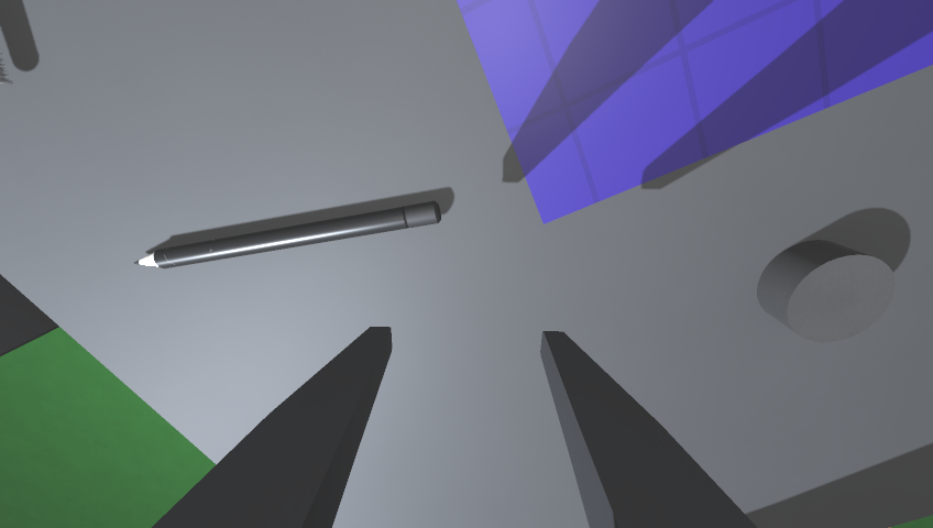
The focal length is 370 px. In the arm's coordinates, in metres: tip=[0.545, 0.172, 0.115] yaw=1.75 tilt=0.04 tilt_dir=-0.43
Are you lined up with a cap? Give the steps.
Cap: at (825, 290)
Spot straight below the gripper: (471, 271)
Gap right in the image: about 0.128 m
Gap up in the image: about 0.003 m
Image right, in the arm's axes = (cos(yaw), sin(yaw)) = (cos(1.75), sin(1.75)) = (-0.178, 0.984)
Image up, in the arm's axes = (-sin(yaw), cos(yaw)) = (-0.984, -0.178)
Move = gap right * image right + gap up * image up = 0.128 * (-0.178, 0.984) + 0.003 * (-0.984, -0.178) = (-0.026, 0.125) m
Target = tip + move = (0.545, 0.172) + (-0.026, 0.125) = (0.519, 0.297) m
Length of the move = sqrt((-0.026)^2 + 0.125^2) = 0.128 m
Lined up (within 0.02 m)? 0.128 >= 0.02, so no
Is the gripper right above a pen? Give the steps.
Pen: at (296, 235)
Spot straight below the gripper: (471, 271)
Gap right in the image: about -0.067 m
Gap up in the image: about 0.016 m
Image right, in the arm's axes = (cos(yaw), sin(yaw)) = (cos(1.75), sin(1.75)) = (-0.178, 0.984)
Image up, in the arm's axes = (-sin(yaw), cos(yaw)) = (-0.984, -0.178)
Move = gap right * image right + gap up * image up = -0.067 * (-0.178, 0.984) + 0.016 * (-0.984, -0.178) = (-0.004, -0.069) m
Target = tip + move = (0.545, 0.172) + (-0.004, -0.069) = (0.541, 0.103) m
Length of the move = sqrt((-0.004)^2 + (-0.069)^2) = 0.069 m
Lined up (within 0.02 m)? 0.069 >= 0.02, so no
